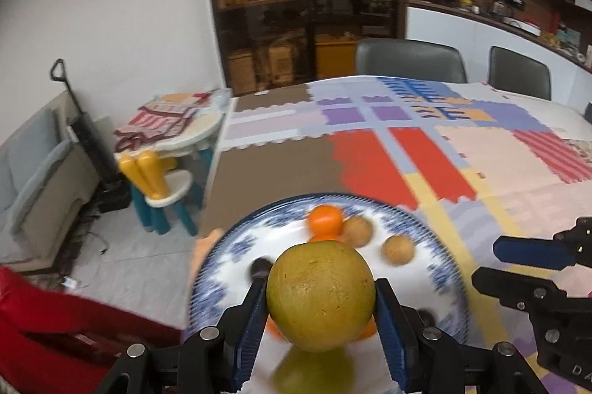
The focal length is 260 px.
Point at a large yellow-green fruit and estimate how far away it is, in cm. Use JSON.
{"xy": [319, 286], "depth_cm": 9.6}
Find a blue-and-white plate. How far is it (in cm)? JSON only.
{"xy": [430, 282], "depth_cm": 19.2}
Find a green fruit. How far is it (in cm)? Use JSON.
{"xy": [314, 382], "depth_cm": 11.4}
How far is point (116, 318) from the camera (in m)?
0.24
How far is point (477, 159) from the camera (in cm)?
32.4
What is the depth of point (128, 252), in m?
1.13
